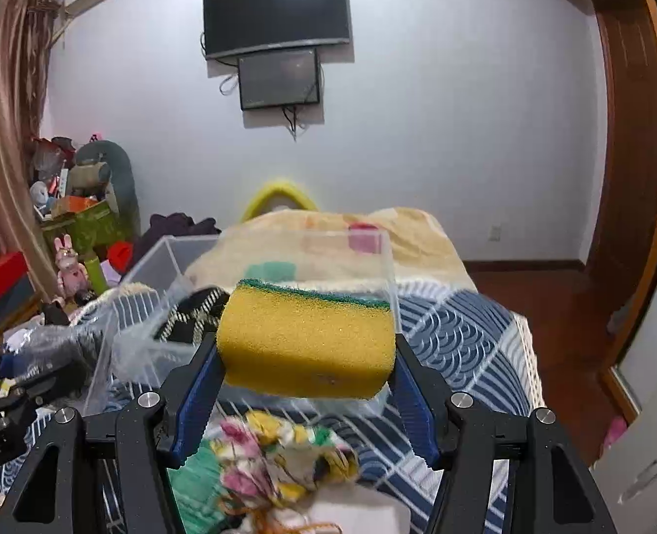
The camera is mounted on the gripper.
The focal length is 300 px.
Is the sponge more distant from the camera than 0.19 feet? (yes/no)
Not visible? Then just say "NOT_FOUND".

Yes

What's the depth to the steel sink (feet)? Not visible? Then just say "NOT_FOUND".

NOT_FOUND

